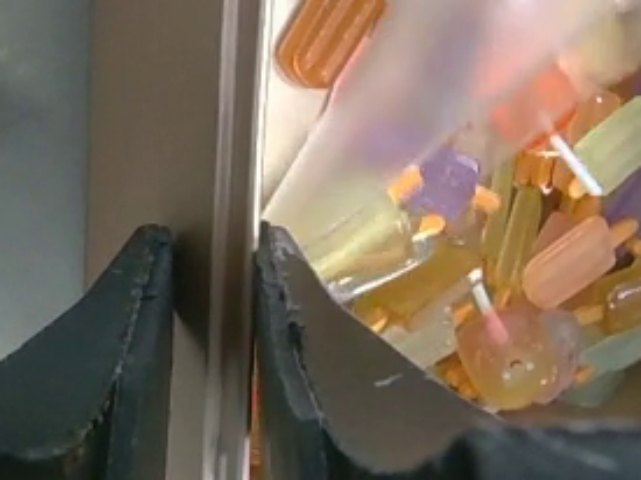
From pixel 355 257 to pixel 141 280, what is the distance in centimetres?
9.7

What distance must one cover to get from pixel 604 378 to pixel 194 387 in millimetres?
147

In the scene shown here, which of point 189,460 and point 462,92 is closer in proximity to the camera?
point 189,460

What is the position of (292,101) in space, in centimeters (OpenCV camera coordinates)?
(-0.6, -2.9, 19.3)

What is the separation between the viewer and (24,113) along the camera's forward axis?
162mm

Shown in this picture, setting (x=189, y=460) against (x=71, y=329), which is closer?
(x=71, y=329)

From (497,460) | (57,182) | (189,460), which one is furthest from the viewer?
(57,182)

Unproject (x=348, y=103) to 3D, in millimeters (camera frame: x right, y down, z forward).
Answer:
(6, -29, 197)

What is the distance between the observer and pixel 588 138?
23.3 cm

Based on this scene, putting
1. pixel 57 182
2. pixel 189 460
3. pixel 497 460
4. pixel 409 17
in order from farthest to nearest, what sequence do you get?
pixel 409 17 > pixel 57 182 > pixel 189 460 > pixel 497 460

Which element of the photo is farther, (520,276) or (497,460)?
(520,276)

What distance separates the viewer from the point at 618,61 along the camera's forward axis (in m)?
0.234

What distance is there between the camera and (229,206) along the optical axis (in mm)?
126

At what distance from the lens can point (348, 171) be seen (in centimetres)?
20.0

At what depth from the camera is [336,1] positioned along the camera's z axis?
0.615 feet

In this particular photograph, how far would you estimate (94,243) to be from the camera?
0.567 ft

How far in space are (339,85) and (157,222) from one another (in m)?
0.067

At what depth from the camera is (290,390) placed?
0.085 meters

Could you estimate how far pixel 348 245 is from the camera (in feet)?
0.677

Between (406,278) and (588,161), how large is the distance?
2.23 inches

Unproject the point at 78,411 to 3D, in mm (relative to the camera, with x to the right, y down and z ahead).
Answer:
(-21, 14, 77)

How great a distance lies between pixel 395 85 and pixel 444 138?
0.018 m

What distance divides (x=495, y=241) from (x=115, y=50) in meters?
0.113
